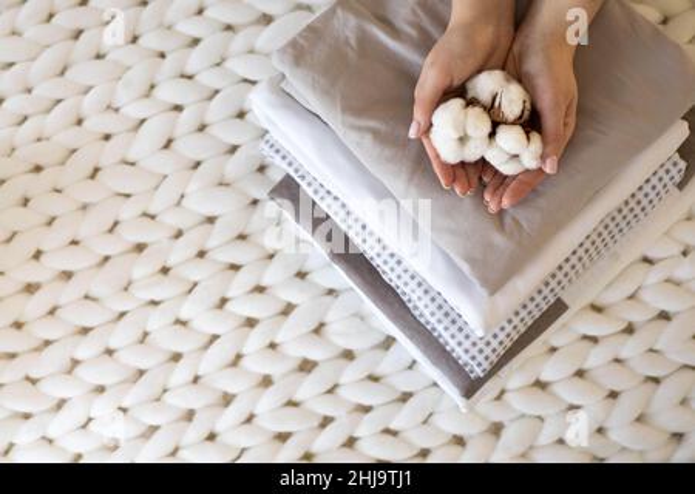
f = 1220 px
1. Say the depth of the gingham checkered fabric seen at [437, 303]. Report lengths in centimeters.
The gingham checkered fabric seen at [437, 303] sits about 125.3 centimeters away.
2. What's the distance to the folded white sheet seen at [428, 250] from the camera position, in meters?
Estimated at 1.214 meters.
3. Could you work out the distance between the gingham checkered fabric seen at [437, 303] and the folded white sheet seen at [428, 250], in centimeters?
Roughly 6.8 centimeters.
